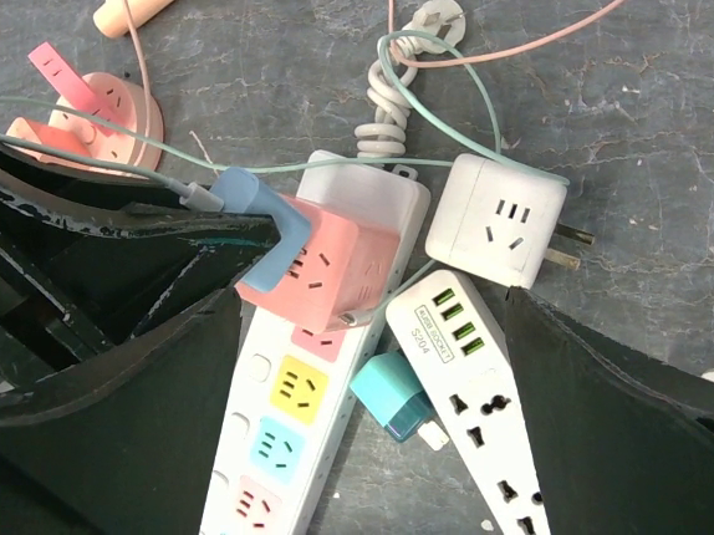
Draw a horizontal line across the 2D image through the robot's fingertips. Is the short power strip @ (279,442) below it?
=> yep
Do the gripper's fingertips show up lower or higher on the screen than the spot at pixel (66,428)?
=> higher
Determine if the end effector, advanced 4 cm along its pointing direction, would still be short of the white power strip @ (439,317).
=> yep
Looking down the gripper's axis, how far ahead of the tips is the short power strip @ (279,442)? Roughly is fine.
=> about 3 cm
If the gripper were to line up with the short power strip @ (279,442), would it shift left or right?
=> left
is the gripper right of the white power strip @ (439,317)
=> nope
